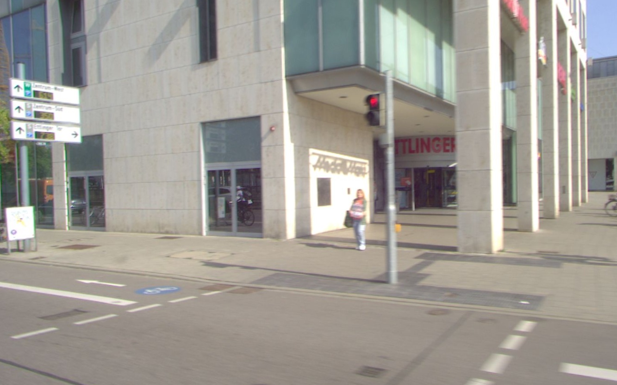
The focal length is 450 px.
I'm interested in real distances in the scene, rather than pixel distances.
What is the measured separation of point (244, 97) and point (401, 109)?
5.67m

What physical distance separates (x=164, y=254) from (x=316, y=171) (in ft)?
17.3

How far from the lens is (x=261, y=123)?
45.1 ft

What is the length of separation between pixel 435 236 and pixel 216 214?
32.3ft

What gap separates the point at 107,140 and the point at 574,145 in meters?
25.3

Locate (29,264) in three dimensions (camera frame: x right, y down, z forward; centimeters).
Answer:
(-701, 174, 1217)

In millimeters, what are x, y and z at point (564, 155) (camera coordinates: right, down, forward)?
(13227, -1876, 22449)

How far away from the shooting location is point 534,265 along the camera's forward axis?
29.0 ft

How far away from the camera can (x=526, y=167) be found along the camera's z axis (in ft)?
47.0

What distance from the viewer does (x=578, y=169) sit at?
2642 centimetres

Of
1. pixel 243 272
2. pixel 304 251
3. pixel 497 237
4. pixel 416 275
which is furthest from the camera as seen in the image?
pixel 304 251

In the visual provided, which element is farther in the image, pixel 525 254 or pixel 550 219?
pixel 550 219

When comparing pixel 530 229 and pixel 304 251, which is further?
pixel 530 229

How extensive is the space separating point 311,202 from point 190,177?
4145 mm

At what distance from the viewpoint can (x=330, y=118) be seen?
15595mm

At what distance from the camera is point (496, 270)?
332 inches

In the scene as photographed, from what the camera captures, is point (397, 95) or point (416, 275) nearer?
point (416, 275)

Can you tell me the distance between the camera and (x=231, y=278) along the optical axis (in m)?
9.10

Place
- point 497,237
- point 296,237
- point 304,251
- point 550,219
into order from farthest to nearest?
1. point 550,219
2. point 296,237
3. point 304,251
4. point 497,237

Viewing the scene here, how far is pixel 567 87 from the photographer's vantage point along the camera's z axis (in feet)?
73.2

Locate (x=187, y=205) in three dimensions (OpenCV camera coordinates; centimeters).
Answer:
(-397, 42, 1552)

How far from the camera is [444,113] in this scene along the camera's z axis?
59.3 feet

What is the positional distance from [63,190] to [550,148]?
20.1 meters
